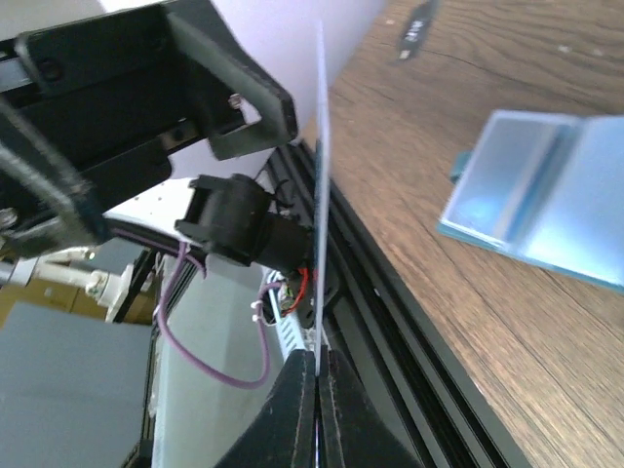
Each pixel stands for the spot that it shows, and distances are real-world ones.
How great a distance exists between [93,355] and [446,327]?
392.9 cm

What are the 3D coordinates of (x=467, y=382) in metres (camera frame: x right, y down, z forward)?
(0.105, 0.099, 0.251)

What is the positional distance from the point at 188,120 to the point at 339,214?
0.939ft

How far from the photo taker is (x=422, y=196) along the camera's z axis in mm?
350

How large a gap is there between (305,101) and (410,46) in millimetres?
251

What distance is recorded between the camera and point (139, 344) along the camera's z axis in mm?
3728

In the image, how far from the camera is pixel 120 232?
678 millimetres

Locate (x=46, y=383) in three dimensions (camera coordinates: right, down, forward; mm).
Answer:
(-2159, 1225, 3079)

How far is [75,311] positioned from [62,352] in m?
0.597

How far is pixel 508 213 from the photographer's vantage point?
0.842 feet

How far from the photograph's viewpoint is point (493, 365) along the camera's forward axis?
0.791 feet

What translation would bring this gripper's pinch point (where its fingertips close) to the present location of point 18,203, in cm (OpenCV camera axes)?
(-10.1, -4.5, 3.3)

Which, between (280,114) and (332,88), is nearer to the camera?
(280,114)

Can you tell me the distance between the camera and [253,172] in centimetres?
73.2

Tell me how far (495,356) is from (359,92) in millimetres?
399

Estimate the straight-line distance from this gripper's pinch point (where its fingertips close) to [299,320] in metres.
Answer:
0.334

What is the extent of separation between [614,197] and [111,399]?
3821 millimetres

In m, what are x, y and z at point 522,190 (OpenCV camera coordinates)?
(0.143, -0.029, 0.254)

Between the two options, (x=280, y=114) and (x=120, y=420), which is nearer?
(x=280, y=114)

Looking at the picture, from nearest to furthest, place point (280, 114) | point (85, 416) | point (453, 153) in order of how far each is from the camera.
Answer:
1. point (280, 114)
2. point (453, 153)
3. point (85, 416)

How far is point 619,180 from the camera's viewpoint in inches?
8.25

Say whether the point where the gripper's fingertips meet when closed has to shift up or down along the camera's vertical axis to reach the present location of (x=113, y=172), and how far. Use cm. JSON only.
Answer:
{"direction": "up", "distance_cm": 6.1}

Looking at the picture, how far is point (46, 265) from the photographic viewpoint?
1191 mm

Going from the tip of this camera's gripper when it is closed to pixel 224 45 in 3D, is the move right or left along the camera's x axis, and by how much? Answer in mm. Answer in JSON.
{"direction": "left", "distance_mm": 31}

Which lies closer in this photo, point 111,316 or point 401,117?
point 401,117

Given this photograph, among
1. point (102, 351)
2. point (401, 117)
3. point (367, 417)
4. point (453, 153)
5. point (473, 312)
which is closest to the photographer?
point (367, 417)

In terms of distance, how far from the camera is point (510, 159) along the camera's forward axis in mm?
267
